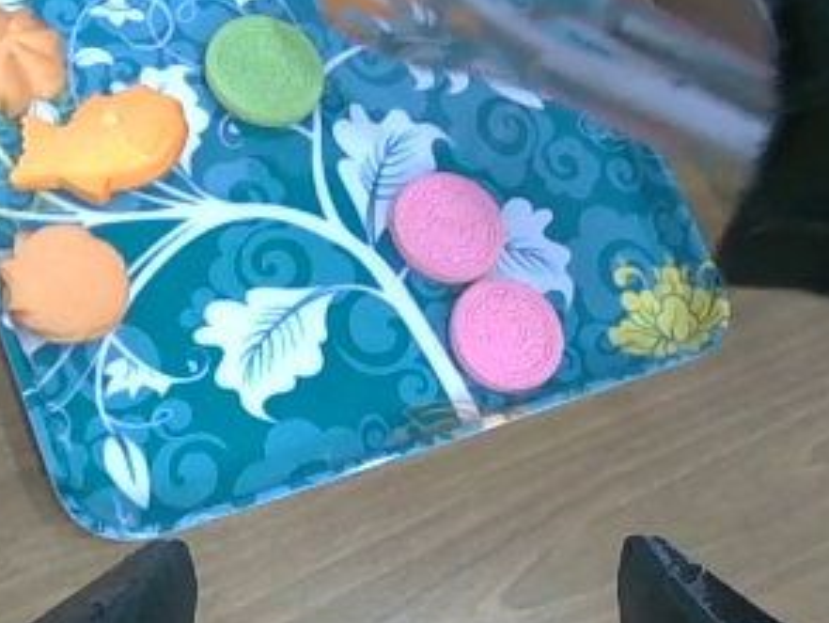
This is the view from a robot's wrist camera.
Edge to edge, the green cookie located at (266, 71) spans 45 millimeters.
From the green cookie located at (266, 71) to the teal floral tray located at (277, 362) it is 111 millimeters.
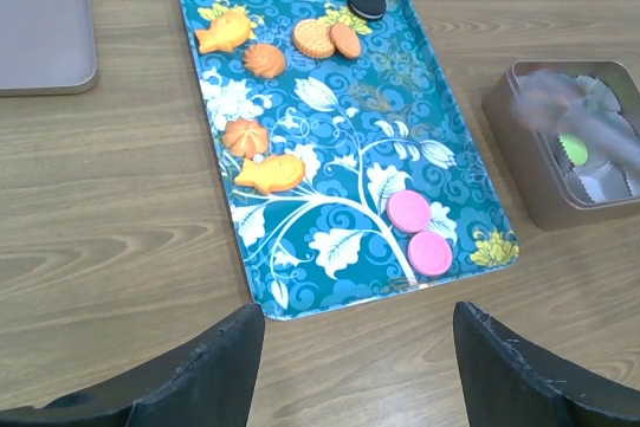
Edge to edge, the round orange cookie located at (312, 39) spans 40 millimeters.
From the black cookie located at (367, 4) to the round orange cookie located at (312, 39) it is 100 millimeters.
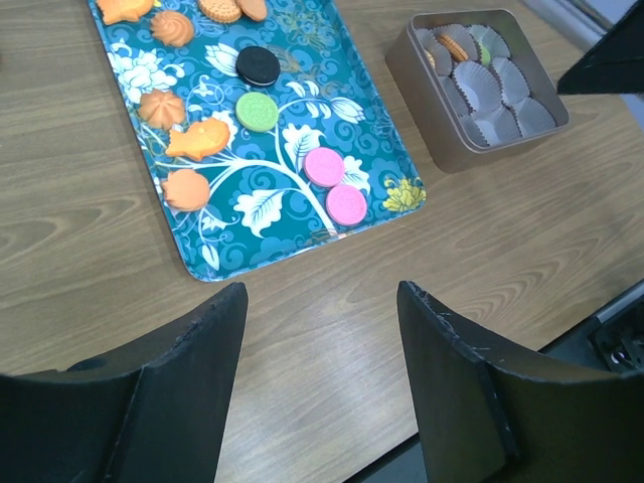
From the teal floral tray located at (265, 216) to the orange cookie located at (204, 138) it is 92 millimeters.
